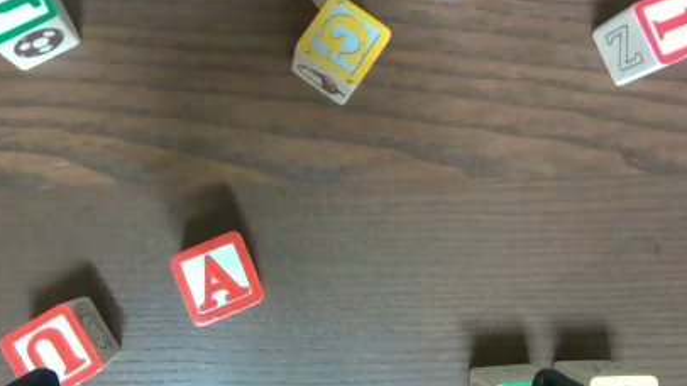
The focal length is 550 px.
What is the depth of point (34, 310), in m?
0.240
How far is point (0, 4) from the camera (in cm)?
21.8
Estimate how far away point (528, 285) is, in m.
0.256
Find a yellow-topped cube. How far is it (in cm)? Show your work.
Location: (344, 39)
Opposite edges: (314, 84), (365, 12)
Size in the image = √((365 - 314)² + (84 - 12)²) = 88 px
True size ≈ 3.6 cm
Distance = focal length · true size / size in the image = 550 · 3.6 / 88 = 22.5 cm
